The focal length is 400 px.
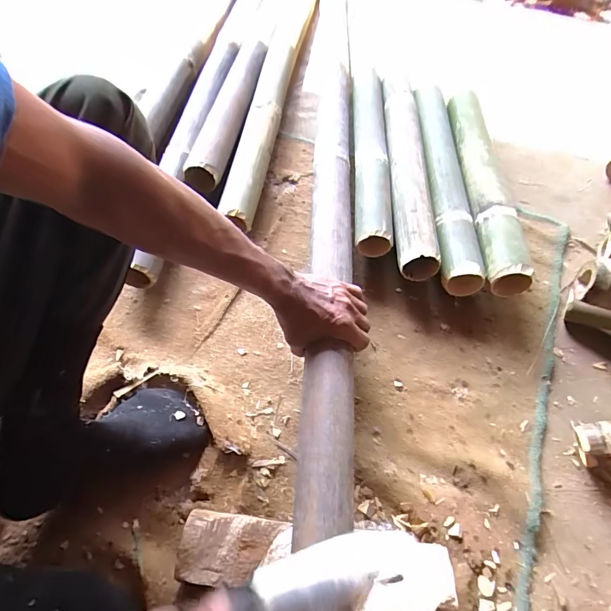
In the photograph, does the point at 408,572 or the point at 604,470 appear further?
the point at 604,470

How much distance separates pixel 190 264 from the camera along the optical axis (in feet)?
1.377

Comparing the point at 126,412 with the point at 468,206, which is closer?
the point at 126,412

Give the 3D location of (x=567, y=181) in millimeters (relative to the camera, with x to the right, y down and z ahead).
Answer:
(552, -262, 836)

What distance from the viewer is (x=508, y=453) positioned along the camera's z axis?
541mm

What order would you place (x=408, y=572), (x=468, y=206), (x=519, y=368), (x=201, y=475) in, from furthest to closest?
(x=468, y=206) → (x=519, y=368) → (x=201, y=475) → (x=408, y=572)

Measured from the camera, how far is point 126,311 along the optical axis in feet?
2.087

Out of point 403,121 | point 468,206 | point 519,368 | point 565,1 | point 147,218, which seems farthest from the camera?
point 565,1

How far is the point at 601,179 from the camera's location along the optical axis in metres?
0.811

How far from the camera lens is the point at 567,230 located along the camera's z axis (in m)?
0.753

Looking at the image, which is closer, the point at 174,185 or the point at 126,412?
the point at 174,185

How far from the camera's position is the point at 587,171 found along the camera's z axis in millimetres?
821

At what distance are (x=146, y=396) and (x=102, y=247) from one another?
9.82 inches

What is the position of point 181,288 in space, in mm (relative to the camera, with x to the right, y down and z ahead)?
(-207, -28, 661)

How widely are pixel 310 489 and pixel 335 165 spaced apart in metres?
0.540

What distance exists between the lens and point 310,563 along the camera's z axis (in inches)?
15.72

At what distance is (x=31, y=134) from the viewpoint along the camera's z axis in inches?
9.98

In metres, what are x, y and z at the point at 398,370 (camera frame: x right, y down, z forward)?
(0.141, 0.099, 0.599)

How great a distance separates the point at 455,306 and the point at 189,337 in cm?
43.3

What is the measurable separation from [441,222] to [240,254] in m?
0.382

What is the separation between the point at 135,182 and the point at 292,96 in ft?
2.371

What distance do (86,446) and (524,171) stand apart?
92.3 cm

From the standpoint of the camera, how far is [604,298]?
49.4cm
